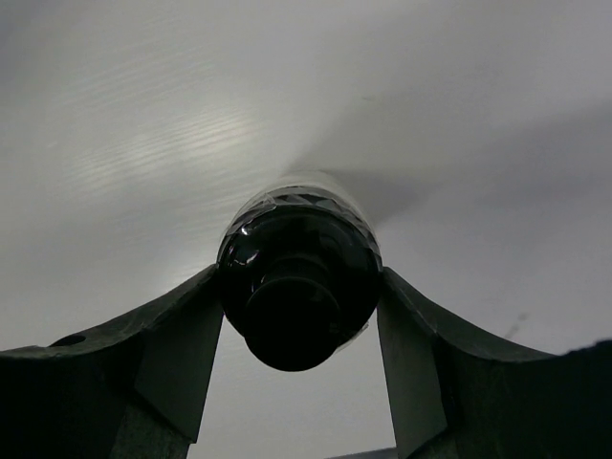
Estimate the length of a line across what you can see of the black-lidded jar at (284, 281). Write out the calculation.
Physical span ≈ 5.9 cm
Edges: (230, 321), (366, 223)
Apparent span = √((366 − 230)² + (321 − 223)²) = 168 px
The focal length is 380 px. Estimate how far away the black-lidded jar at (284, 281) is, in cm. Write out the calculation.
Distance = focal length × physical span ÷ apparent span = 380 × 5.9 ÷ 168 = 13.3 cm
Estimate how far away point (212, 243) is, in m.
0.257
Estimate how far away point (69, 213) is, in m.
0.261
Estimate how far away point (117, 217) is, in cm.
25.8
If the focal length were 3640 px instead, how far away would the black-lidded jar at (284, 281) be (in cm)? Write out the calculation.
Distance = focal length × physical span ÷ apparent span = 3640 × 5.9 ÷ 168 = 127.8 cm
